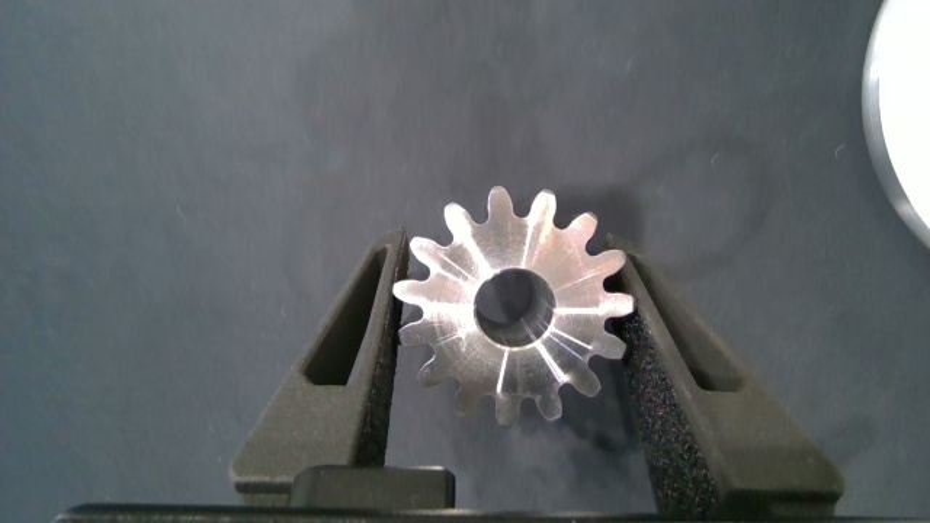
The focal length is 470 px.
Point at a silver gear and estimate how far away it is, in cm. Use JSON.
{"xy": [512, 362], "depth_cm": 9.6}
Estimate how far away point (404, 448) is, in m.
0.171
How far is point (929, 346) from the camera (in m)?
0.148
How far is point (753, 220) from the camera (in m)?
0.152
